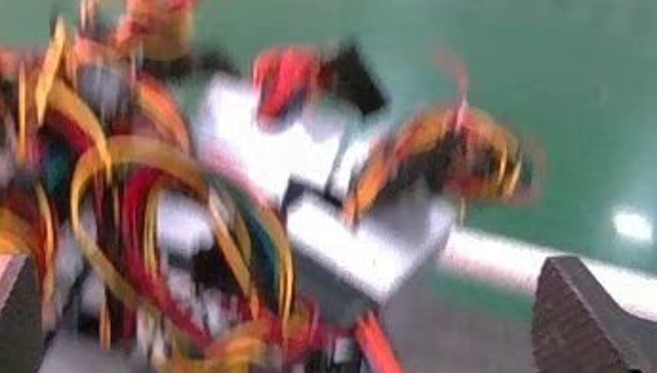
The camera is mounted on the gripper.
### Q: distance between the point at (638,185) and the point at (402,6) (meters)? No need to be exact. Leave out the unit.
1.02

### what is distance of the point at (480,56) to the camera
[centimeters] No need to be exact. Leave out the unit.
276

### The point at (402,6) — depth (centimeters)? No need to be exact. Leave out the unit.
293

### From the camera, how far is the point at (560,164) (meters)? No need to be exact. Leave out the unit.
2.38

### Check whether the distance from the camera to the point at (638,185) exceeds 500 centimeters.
Nope.

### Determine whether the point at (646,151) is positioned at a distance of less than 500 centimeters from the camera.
Yep.

